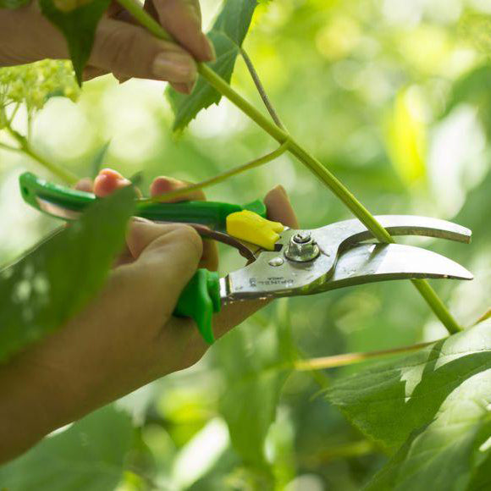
[request] Which one is closer up, point (180,403) or point (113,245)? Tell me briefly.
[reply] Going with point (113,245).
[request] Let me know the depth of the pivot bolt at (302,248). Answer in a sentence.
[reply] I'd estimate 49.9cm.
[request] So is the pruning shears at (277,251) further from the camera than 80cm, would you say? (yes/no)
[reply] no
[request] In this picture, how far from the camera is the green handle grip at (142,209)? Answer in a sentence.
[reply] The depth is 54.6cm.
[request] Is the curved metal blade at (391,266) out past 20cm from the camera? (yes/no)
[reply] yes
[request] Tell me the distance between the pivot bolt at (302,248) and the yellow plastic part on shears at (254,228). Answer in a sentence.
[reply] It's about 3.0cm.
[request] i need the depth for the green leaf at (255,383)
Tell me briefly.
[reply] Looks like 67.3cm.
[request] Note to self: check how much farther the yellow plastic part on shears at (254,228) is from the camera than point (109,377). Tell me briefly.
[reply] Close to 9.4cm.
